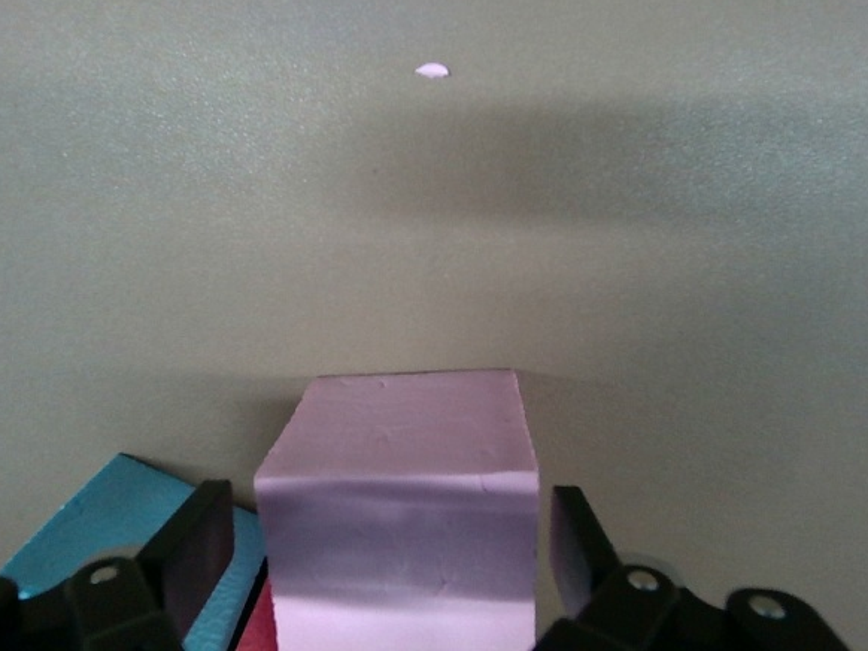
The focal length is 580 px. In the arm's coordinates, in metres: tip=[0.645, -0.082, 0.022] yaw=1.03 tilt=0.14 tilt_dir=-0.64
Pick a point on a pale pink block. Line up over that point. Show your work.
Pale pink block: pixel (395, 518)
Where the gripper would land: (391, 517)
Error right in the image ≈ 0.004 m
Error up in the image ≈ 0.021 m
Image right, in the arm's axes = (cos(yaw), sin(yaw)) = (cos(1.03), sin(1.03)) = (0.515, 0.857)
Image up, in the arm's axes = (-sin(yaw), cos(yaw)) = (-0.857, 0.515)
Move = error right * image right + error up * image up = 0.004 * (0.515, 0.857) + 0.021 * (-0.857, 0.515) = (-0.016, 0.014) m
Target = tip + move = (0.645, -0.082) + (-0.016, 0.014) = (0.629, -0.068) m
Length of the move = sqrt((-0.016)^2 + 0.014^2) = 0.021 m
Lined up to begin with (within 0.02 m)? 0.021 >= 0.02, so no
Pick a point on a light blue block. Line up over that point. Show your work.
Light blue block: pixel (103, 524)
Where the gripper would land: (391, 517)
Error right in the image ≈ -0.082 m
Error up in the image ≈ -0.001 m
Image right, in the arm's axes = (cos(yaw), sin(yaw)) = (cos(1.03), sin(1.03)) = (0.515, 0.857)
Image up, in the arm's axes = (-sin(yaw), cos(yaw)) = (-0.857, 0.515)
Move = error right * image right + error up * image up = -0.082 * (0.515, 0.857) + (-0.001) * (-0.857, 0.515) = (-0.041, -0.071) m
Target = tip + move = (0.645, -0.082) + (-0.041, -0.071) = (0.604, -0.153) m
Length of the move = sqrt((-0.041)^2 + (-0.071)^2) = 0.082 m
Lined up to begin with (within 0.02 m)? 0.082 >= 0.02, so no
